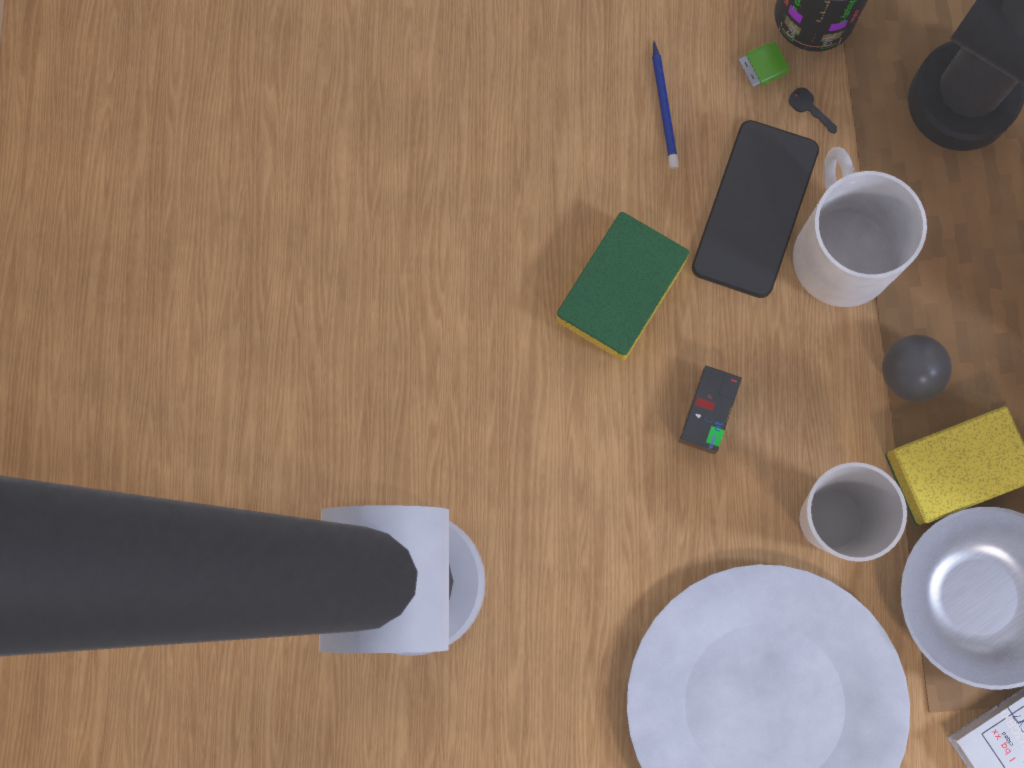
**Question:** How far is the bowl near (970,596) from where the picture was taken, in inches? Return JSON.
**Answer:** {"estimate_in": 43.5}

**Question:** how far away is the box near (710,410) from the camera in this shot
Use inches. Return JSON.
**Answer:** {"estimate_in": 44.1}

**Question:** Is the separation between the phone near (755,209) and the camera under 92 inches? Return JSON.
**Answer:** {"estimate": true}

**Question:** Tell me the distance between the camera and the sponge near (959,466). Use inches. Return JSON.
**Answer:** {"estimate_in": 43.0}

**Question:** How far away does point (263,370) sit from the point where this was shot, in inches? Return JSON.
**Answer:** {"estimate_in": 46.0}

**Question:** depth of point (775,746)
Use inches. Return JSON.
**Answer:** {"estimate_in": 43.1}

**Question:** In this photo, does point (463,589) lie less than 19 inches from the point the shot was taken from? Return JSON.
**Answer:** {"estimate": false}

